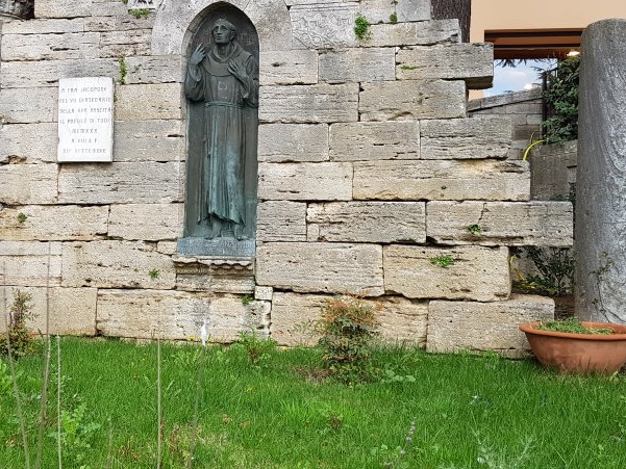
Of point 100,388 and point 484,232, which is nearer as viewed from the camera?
point 100,388

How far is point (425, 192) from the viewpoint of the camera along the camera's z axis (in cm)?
542

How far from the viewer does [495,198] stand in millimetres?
5288

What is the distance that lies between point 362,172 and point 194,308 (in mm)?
1864

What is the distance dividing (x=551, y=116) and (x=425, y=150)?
12.7 feet

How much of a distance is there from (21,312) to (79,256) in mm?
719

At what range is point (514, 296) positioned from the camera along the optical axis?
5486mm

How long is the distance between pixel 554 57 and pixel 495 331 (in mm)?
9462

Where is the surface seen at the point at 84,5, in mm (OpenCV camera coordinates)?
(-2070, -2080, 6038)

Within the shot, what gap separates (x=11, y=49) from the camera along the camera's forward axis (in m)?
6.16

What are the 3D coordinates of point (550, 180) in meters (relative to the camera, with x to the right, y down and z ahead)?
(2.82, -0.65, 8.07)

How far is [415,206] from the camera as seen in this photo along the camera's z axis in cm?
545

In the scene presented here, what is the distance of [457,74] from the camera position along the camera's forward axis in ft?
17.3

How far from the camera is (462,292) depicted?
540 cm

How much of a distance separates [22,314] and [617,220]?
4.84 metres

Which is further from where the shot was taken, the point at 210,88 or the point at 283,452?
the point at 210,88

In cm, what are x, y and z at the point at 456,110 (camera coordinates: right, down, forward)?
(114, -98, 533)

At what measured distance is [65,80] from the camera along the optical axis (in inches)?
237

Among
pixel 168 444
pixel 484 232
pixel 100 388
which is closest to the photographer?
pixel 168 444

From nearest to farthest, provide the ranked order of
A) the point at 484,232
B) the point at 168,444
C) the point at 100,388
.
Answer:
the point at 168,444
the point at 100,388
the point at 484,232

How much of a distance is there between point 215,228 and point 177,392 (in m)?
2.03

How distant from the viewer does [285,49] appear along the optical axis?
5.68 m
